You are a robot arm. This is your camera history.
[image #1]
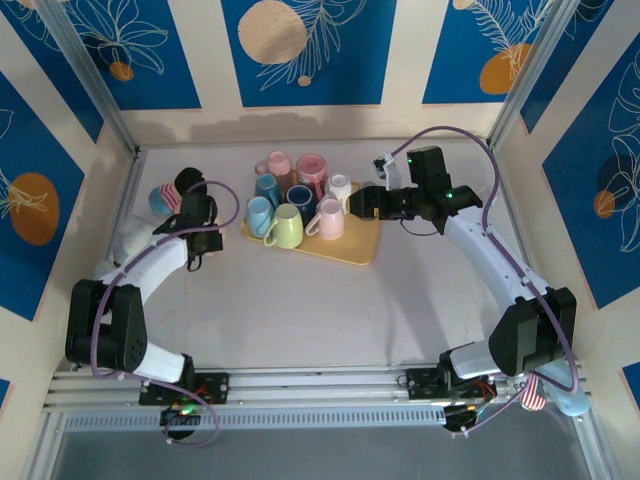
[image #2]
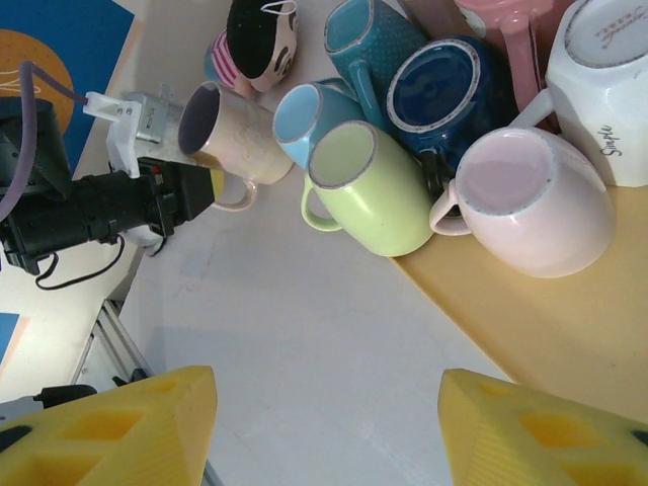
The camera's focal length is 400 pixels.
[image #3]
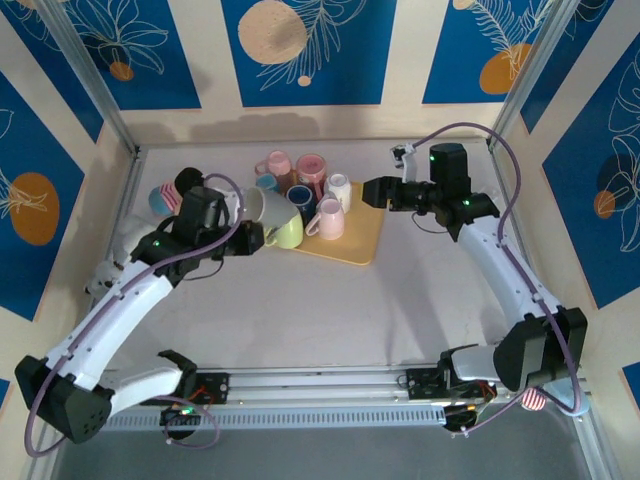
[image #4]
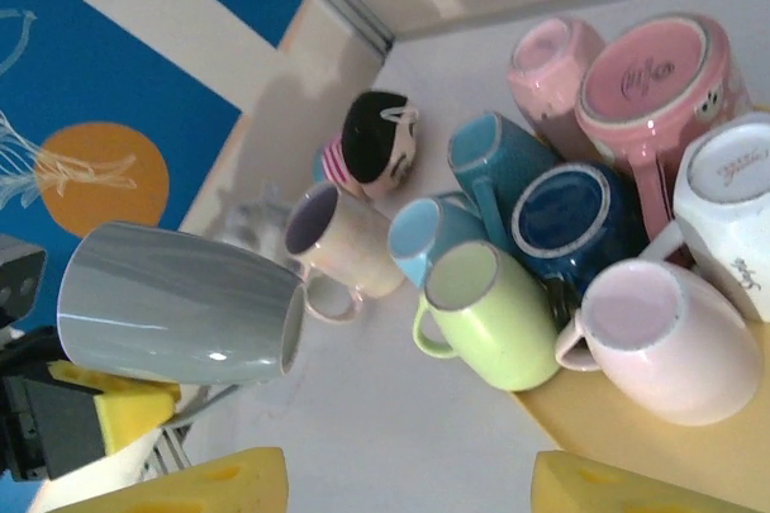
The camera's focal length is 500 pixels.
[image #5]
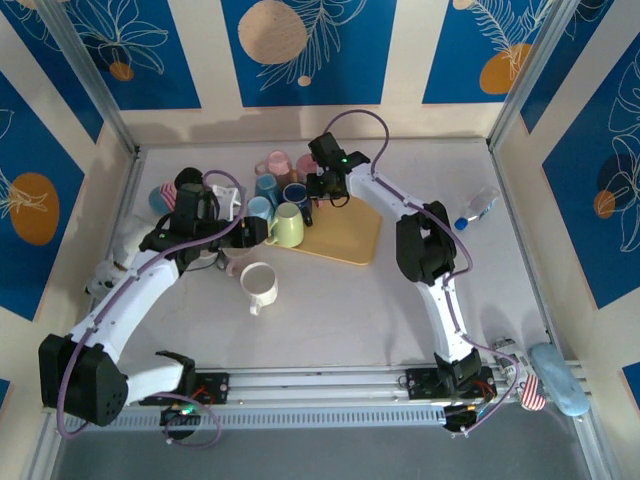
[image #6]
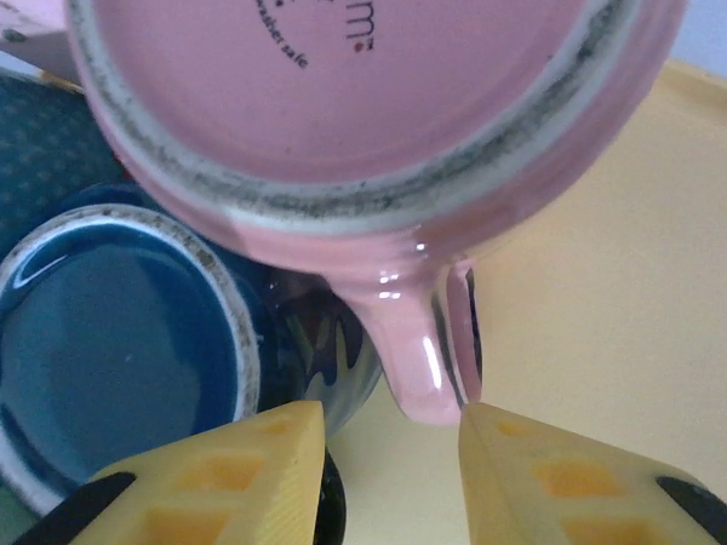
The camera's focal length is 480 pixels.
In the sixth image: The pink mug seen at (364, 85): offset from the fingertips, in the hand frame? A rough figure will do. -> 0 cm to the left, then 7 cm up, then 1 cm back
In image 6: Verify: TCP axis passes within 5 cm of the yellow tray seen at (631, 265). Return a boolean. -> False
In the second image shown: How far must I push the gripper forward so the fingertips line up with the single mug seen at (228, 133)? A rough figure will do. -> 35 cm
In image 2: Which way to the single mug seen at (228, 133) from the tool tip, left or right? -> Left
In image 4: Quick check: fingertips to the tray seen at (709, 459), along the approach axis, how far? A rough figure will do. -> 15 cm
